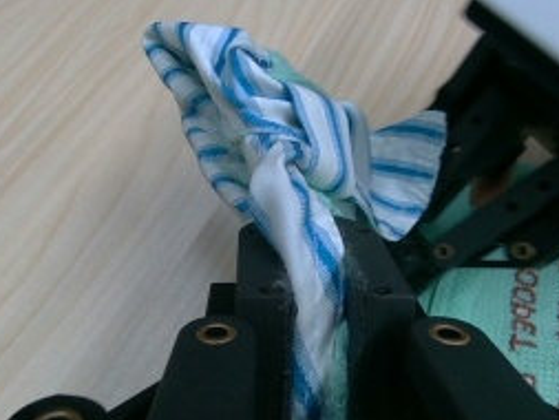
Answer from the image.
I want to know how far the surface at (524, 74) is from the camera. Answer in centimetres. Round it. Depth: 14 cm.
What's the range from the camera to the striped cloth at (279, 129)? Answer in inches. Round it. Close to 4 in.
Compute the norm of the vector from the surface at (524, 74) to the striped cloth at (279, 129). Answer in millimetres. ~79 mm
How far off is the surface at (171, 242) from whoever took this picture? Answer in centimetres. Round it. I'd say 21 cm.
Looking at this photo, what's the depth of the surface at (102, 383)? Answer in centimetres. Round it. Roughly 17 cm.
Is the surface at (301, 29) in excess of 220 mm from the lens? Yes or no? yes
